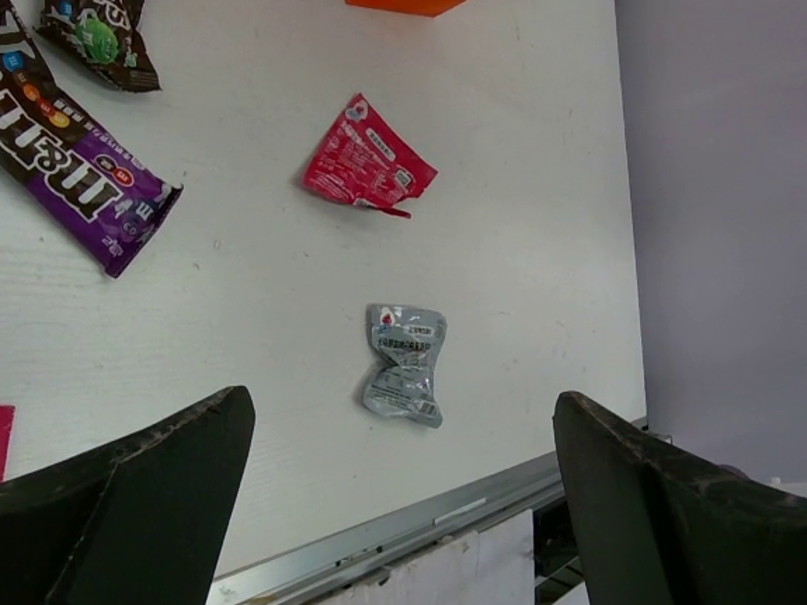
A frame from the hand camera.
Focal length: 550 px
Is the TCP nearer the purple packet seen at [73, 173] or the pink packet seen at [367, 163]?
The purple packet.

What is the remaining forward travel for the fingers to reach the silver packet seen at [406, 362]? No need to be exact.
18 cm.

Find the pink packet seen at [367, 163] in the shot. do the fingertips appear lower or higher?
Lower.

